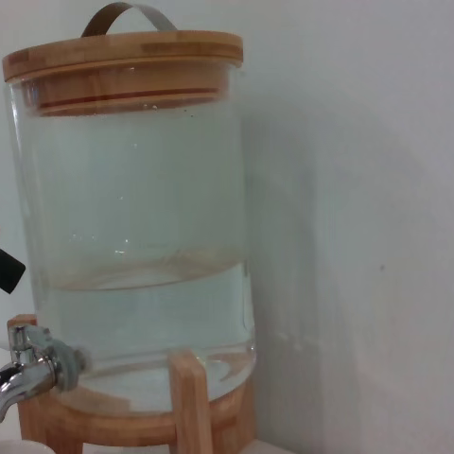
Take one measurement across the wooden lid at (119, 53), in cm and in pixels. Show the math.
Real size: about 14.2 cm
Endpoints: (2, 62), (242, 45)
Apparent size = sqrt((242 - 2)^2 + (62 - 45)^2) = 241 px
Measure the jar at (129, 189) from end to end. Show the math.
Real size: about 21.6 cm
Endpoints: (121, 34), (142, 412)
Apparent size = sqrt((142 - 121)^2 + (412 - 34)^2) = 379 px
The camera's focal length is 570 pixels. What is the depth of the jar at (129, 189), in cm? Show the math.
Distance from the camera = focal length * real size / apparent size = 570 * 21.6 / 379 = 32.5 cm
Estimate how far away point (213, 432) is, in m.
0.334
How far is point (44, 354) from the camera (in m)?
0.348
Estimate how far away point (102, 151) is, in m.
0.325
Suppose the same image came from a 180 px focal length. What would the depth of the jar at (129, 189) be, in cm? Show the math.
Distance from the camera = focal length * real size / apparent size = 180 * 21.6 / 379 = 10.3 cm
